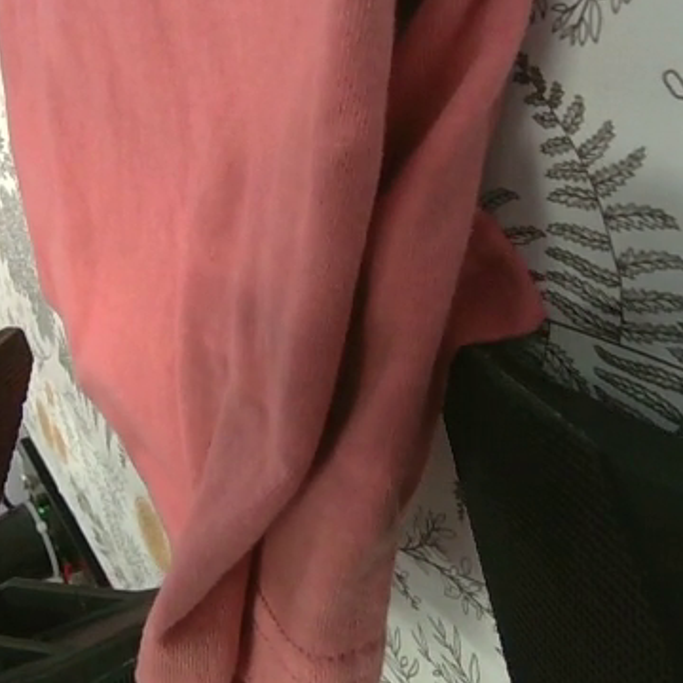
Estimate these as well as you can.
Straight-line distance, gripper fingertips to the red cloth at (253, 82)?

Approximately 2.0 in

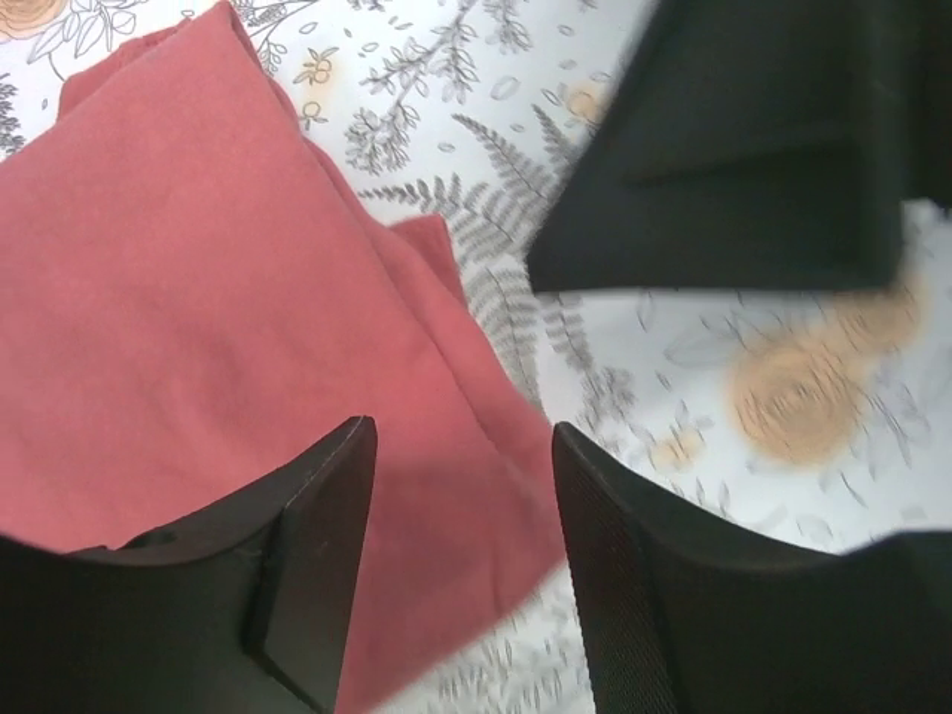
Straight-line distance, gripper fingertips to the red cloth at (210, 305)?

Approximately 3.5 in

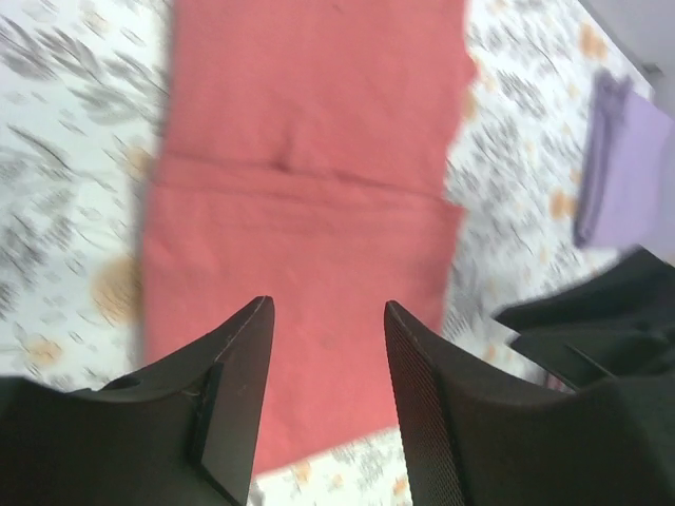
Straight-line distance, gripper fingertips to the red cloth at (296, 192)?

Approximately 5.5 in

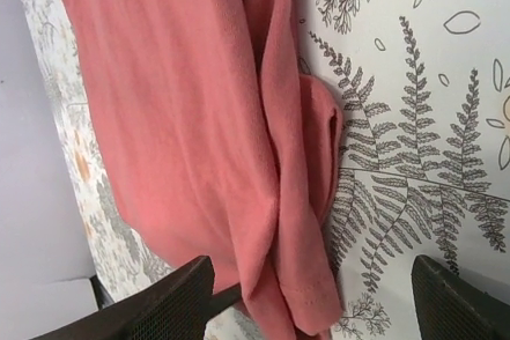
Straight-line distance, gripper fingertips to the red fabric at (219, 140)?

Approximately 3.1 in

